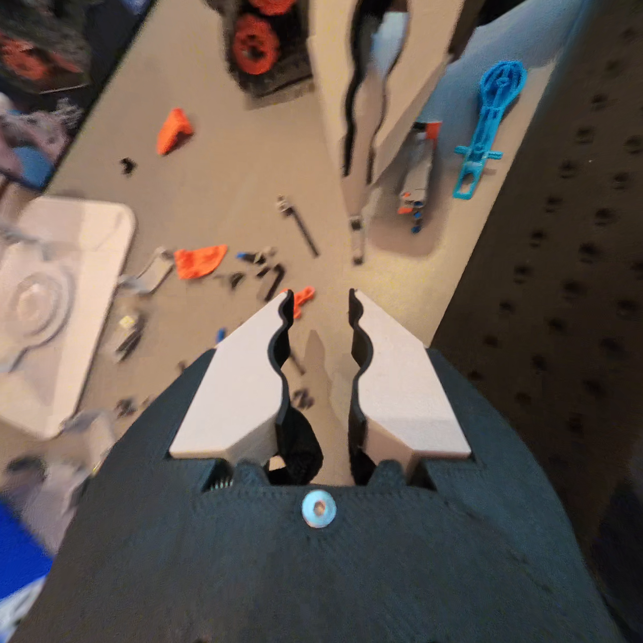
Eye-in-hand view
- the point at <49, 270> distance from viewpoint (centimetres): 26.8
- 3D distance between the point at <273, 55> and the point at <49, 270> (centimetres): 29.0
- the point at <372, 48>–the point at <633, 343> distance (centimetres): 27.5
